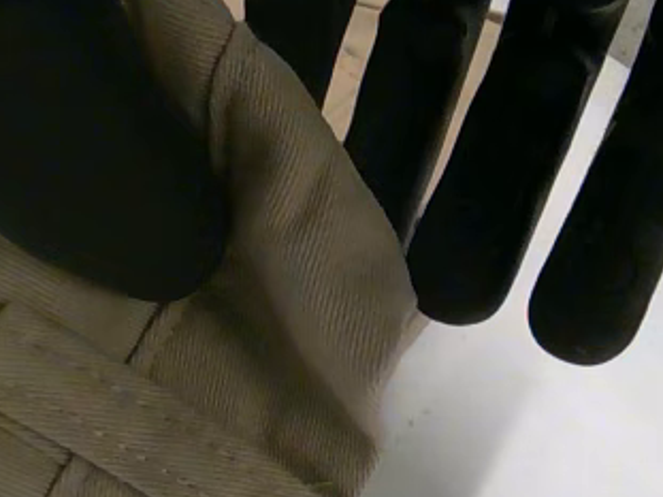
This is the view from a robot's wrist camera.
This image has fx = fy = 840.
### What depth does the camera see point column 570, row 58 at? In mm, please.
138

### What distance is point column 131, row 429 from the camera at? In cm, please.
10.4

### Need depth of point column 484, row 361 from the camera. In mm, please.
227

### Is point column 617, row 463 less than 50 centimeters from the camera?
Yes.

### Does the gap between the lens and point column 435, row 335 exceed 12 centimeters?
Yes.

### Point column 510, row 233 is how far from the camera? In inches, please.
5.4

